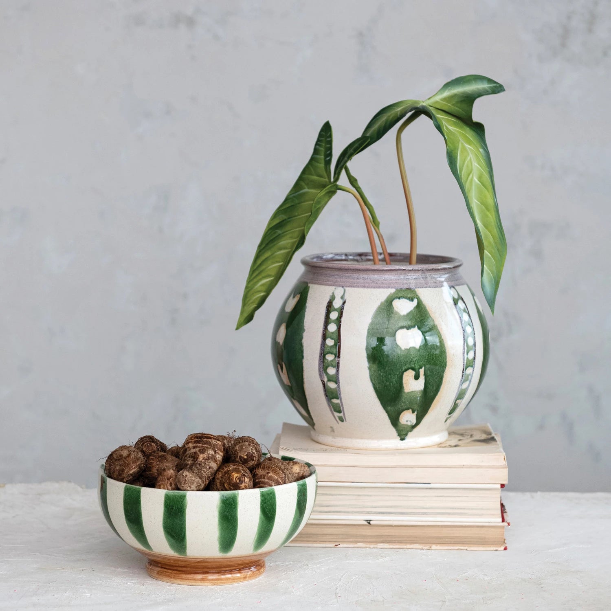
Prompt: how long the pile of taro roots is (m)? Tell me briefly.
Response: That's around 0.2 m.

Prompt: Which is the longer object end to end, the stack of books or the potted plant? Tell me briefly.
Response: The potted plant is the larger one.

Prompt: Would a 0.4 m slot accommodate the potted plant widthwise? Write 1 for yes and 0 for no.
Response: 1

